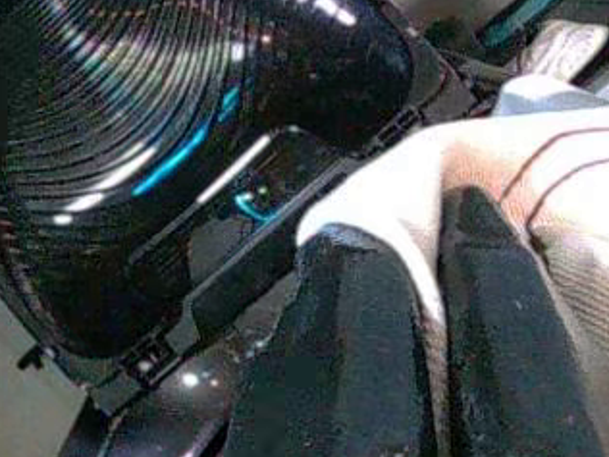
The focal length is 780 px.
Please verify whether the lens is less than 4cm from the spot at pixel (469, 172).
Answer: no
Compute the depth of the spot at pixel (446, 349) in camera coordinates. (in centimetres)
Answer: approx. 7.3cm
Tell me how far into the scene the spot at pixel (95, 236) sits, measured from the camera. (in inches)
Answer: approx. 29.4in
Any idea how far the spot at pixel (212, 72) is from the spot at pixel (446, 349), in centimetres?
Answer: approx. 66.4cm
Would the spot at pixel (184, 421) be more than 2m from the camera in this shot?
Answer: no
